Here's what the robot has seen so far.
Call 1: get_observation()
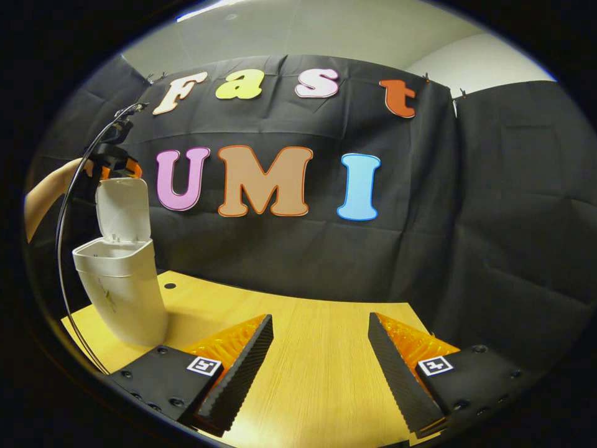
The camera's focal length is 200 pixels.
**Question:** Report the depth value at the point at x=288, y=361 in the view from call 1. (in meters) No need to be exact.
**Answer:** 0.40 m from the camera.

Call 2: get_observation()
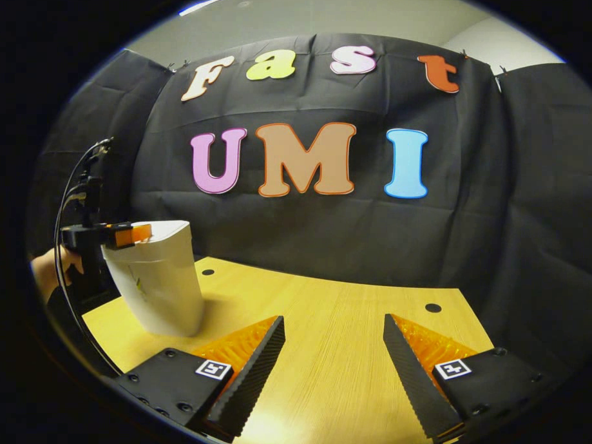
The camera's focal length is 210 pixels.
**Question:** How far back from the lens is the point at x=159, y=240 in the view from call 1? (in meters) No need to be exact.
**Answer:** The point at x=159, y=240 in the view from call 1 sits about 0.81 m away.

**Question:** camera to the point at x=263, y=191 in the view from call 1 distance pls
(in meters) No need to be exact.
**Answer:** It's roughly 0.79 m from the lens.

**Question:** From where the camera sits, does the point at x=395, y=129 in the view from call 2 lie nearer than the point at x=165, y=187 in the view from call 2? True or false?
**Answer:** True.

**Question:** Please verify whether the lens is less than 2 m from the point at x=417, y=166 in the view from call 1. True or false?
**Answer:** True.

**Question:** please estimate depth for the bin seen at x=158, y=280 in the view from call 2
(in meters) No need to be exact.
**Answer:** About 0.36 m.

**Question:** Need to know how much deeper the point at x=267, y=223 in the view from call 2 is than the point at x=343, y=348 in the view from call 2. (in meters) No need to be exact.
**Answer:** By about 0.47 m.

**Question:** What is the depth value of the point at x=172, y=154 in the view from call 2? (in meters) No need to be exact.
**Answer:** 0.87 m or so.

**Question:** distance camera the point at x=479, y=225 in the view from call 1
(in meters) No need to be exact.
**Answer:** Depth: 0.67 m.

